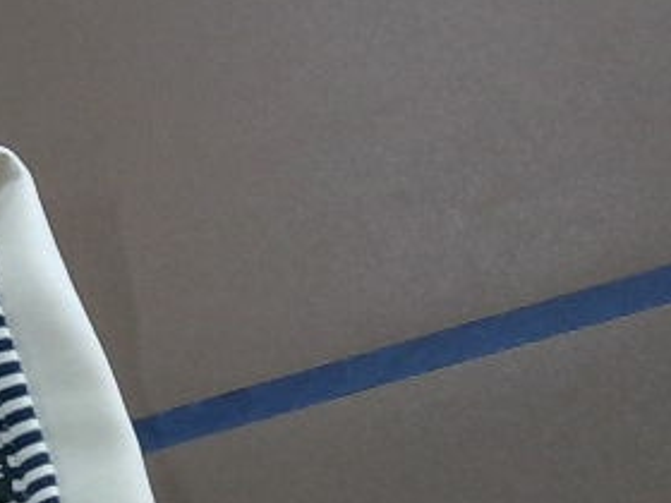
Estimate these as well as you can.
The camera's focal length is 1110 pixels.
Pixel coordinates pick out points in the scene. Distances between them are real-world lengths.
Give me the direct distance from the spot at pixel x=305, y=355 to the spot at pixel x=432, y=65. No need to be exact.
10 cm.
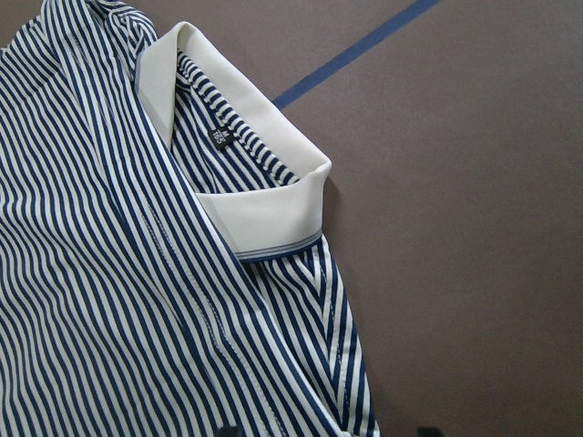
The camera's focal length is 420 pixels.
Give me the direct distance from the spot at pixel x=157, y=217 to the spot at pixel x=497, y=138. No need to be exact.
20 cm.
